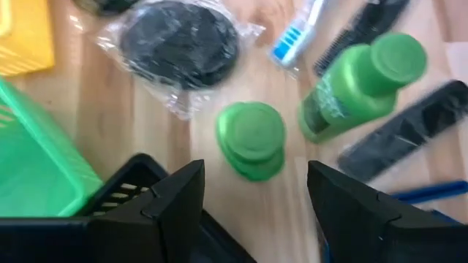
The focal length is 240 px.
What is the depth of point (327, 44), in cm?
19.9
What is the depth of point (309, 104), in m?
0.156
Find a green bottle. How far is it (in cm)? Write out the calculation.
Location: (352, 98)
Edge pixels: (332, 64), (389, 112)
Span in the image = sqrt((389 - 332)^2 + (112 - 64)^2) = 75 px
Real span: about 3.6 cm
Distance from the camera = focal length * real span / span in the image = 240 * 3.6 / 75 = 11.5 cm
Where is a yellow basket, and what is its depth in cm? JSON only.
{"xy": [26, 46], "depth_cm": 16.4}
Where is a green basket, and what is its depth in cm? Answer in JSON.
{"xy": [49, 179], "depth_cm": 17.2}
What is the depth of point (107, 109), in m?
0.185
